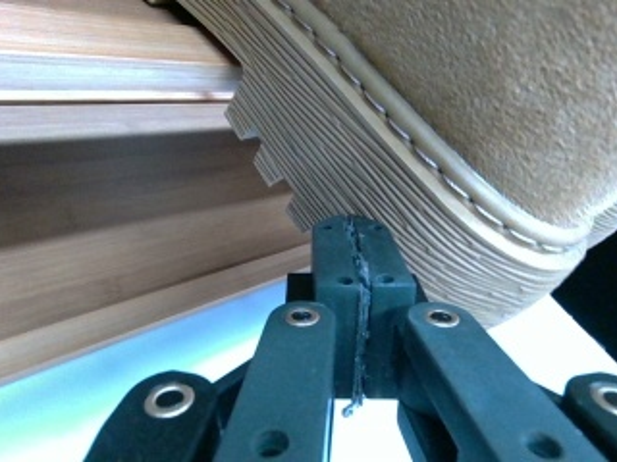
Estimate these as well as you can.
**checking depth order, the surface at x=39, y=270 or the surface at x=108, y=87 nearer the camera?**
the surface at x=108, y=87

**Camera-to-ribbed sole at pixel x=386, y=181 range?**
about 0.115 meters

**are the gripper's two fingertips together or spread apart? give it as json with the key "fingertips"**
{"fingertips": "together"}

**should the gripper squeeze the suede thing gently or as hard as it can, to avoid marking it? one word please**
gently

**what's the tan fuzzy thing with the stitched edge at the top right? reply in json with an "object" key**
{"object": "shoe"}

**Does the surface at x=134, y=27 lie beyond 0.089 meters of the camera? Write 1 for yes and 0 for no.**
1

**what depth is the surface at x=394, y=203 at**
about 0.117 meters

